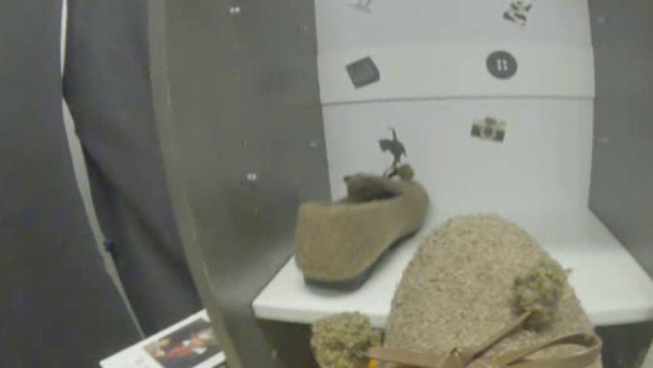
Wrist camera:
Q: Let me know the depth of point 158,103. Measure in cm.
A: Estimated at 24.8 centimetres.
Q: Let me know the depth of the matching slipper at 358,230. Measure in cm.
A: Estimated at 31.7 centimetres.
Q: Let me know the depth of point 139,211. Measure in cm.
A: Estimated at 85.1 centimetres.
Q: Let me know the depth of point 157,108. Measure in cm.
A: Estimated at 25.0 centimetres.
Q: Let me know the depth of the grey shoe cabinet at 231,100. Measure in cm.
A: Estimated at 31.6 centimetres.
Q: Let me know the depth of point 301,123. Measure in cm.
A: Estimated at 45.5 centimetres.
